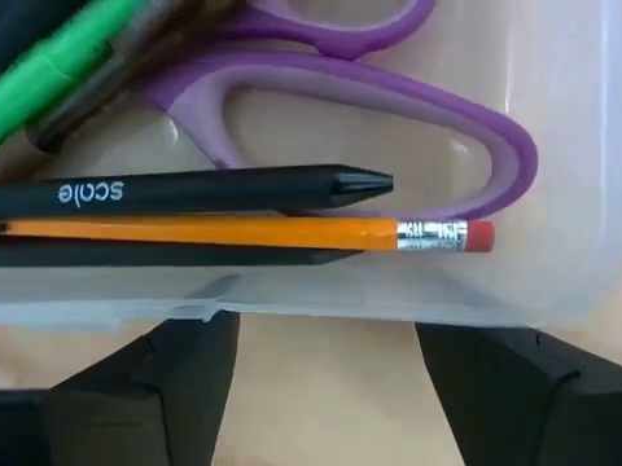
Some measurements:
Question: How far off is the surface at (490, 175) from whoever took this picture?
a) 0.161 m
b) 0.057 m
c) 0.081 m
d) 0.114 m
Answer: d

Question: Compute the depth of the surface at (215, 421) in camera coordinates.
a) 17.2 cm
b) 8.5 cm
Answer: b

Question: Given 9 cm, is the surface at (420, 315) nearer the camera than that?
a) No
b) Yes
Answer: a

